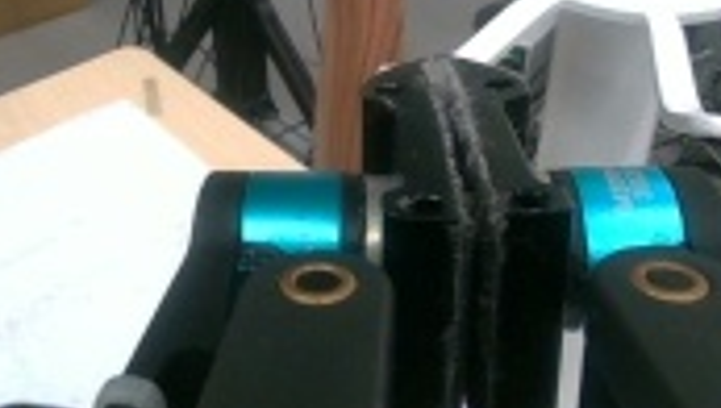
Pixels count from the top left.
Which object, the surface at column 706, row 339 or the surface at column 10, row 27, has more distance to the camera?
The surface at column 10, row 27, I'd say.
Which object, the surface at column 314, row 364 or the surface at column 106, row 164, has more distance to the camera?
The surface at column 106, row 164 sits farther back.
Could you estimate how far the surface at column 122, row 131 is from the camera?
Its depth is about 78.8 centimeters.
From where this photo was taken, how far away is the surface at column 27, row 243?
It's 68.3 centimeters away.
Give me the depth of the surface at column 152, row 2.
Looks like 153.8 centimeters.
Estimate how far the surface at column 314, row 364 lies from the surface at column 122, row 131 in the physical scene.
Somewhere around 75.8 centimeters.
